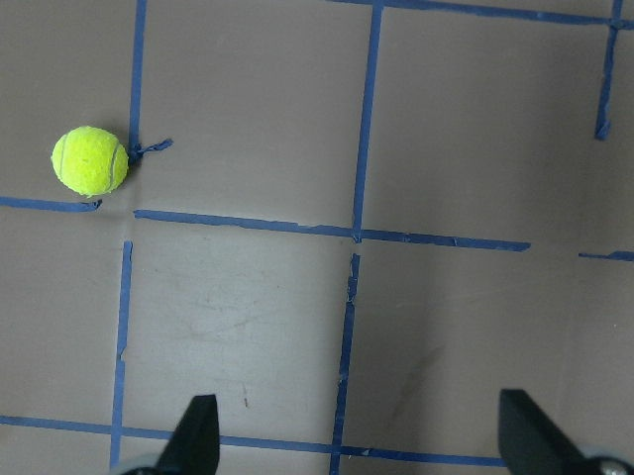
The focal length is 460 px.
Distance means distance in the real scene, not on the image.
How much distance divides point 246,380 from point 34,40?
41.9cm

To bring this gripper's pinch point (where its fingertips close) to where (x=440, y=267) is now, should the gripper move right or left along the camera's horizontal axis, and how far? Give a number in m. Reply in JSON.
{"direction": "right", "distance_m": 0.115}

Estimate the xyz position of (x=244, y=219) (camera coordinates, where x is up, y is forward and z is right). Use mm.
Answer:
(18, 484, -81)

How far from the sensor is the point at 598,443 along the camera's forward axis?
0.504 metres

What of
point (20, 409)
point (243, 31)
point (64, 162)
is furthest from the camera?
point (20, 409)

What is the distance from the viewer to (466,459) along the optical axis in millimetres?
505

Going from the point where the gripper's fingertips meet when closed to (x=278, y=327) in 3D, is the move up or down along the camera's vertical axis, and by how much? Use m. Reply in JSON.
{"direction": "down", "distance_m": 0.039}

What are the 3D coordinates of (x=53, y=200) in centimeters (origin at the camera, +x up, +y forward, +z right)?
(3.8, 48.1, -28.1)

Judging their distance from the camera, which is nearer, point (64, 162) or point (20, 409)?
point (64, 162)

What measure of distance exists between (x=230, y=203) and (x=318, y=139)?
0.115 m

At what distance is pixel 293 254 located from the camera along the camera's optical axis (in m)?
0.487

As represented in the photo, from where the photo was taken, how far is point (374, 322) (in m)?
0.493

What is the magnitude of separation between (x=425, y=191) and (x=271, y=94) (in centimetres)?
18.9

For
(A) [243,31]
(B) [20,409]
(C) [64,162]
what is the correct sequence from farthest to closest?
(B) [20,409] → (A) [243,31] → (C) [64,162]

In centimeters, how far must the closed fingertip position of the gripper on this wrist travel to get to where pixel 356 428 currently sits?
37.5

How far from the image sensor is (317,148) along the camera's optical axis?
47.9cm

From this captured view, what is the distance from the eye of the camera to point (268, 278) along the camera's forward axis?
1.603ft

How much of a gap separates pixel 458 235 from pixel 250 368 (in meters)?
0.265

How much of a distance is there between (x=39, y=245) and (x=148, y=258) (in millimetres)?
116

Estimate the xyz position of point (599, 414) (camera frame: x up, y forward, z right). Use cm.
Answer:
(-19.5, 50.1, 30.6)

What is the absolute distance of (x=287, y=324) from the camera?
493 mm

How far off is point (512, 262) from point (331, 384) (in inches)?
9.23

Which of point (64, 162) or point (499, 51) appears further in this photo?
point (499, 51)

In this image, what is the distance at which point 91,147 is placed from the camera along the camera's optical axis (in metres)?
0.420

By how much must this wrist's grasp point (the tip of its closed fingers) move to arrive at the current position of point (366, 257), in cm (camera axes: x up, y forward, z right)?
(3.6, 32.7, 3.6)

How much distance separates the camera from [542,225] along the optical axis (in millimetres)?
485

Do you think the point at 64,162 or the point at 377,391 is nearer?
the point at 64,162
